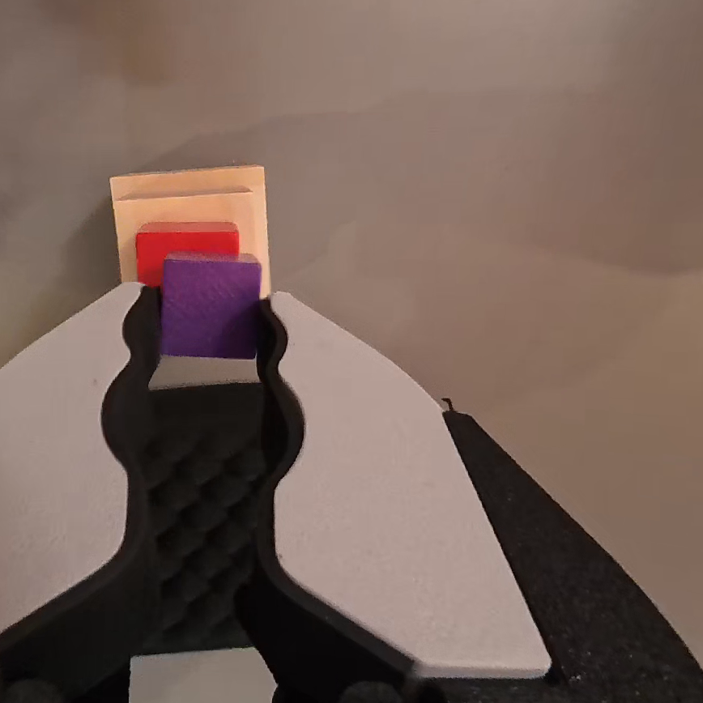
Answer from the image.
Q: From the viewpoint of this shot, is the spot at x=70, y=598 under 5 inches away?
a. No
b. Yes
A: b.
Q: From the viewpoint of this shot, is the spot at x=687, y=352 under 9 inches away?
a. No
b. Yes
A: a.
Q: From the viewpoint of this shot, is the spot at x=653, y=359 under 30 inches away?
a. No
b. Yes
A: b.
